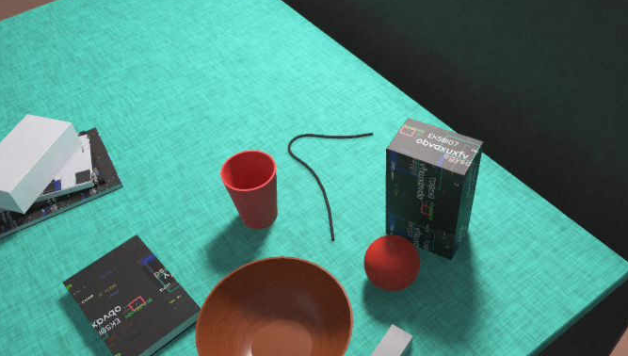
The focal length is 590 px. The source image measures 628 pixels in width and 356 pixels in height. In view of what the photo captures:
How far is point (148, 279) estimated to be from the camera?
2.753 ft

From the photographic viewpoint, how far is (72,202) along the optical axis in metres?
0.97

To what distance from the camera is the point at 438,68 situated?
3.738 feet

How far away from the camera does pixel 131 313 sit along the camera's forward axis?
31.67 inches

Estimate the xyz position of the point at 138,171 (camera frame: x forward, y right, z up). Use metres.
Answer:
(1.017, -0.298, 0.010)

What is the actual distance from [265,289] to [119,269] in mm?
222

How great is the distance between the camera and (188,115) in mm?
1105

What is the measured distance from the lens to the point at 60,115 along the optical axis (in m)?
1.14

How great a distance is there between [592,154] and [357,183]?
0.37 m

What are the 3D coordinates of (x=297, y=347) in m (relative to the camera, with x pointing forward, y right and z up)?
(0.766, -0.022, -0.222)

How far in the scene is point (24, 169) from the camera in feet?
3.04

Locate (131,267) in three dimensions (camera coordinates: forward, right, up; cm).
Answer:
(85.6, -26.3, -12.8)

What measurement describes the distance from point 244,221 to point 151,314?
195mm

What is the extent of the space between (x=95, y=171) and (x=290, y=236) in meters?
0.36

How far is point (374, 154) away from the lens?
99.5 centimetres

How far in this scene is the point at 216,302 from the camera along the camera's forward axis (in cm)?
76.4

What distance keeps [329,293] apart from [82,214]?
17.60 inches
